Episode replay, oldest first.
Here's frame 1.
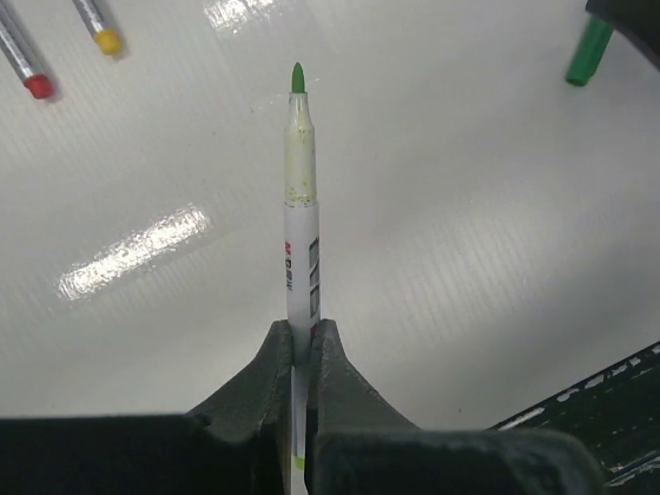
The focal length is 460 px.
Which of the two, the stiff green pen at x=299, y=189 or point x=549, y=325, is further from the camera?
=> point x=549, y=325
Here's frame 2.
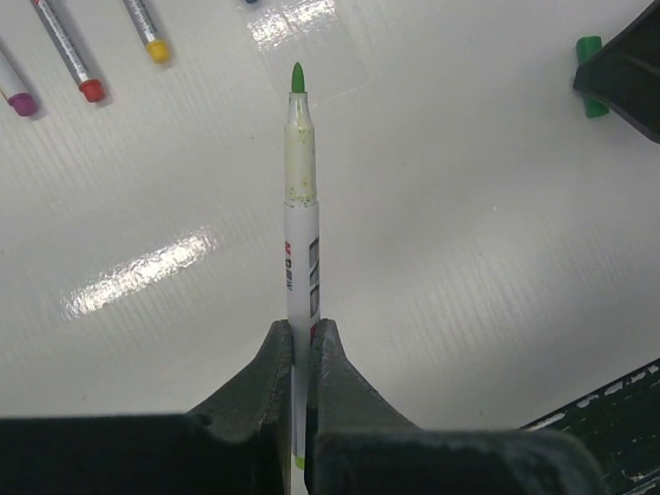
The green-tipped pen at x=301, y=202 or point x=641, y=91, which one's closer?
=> green-tipped pen at x=301, y=202
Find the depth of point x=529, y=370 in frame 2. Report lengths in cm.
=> 26.0
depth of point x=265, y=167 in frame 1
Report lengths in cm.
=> 23.1
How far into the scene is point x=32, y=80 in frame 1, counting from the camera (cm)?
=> 21.0
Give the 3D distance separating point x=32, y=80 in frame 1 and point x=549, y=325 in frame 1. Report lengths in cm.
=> 29.0
